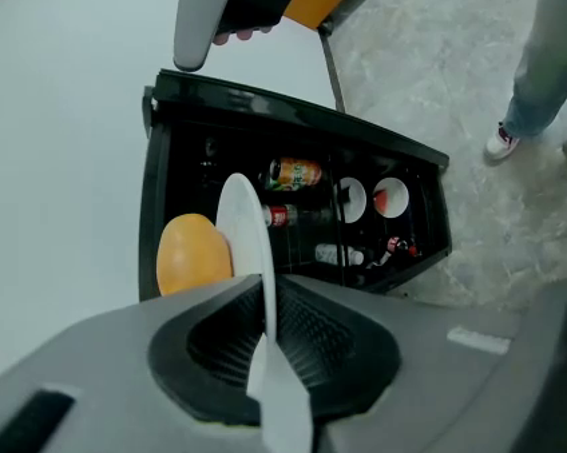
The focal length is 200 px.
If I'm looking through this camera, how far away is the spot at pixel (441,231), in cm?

It's roughly 75.4 cm from the lens.

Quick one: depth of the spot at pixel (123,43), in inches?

Looks like 17.7 in.

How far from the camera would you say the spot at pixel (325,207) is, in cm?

Its depth is about 65.0 cm.

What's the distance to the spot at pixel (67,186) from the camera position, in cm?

The depth is 42.8 cm.

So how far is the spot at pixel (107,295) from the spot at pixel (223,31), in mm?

Roughly 742 mm.

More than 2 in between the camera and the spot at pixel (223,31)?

Yes.

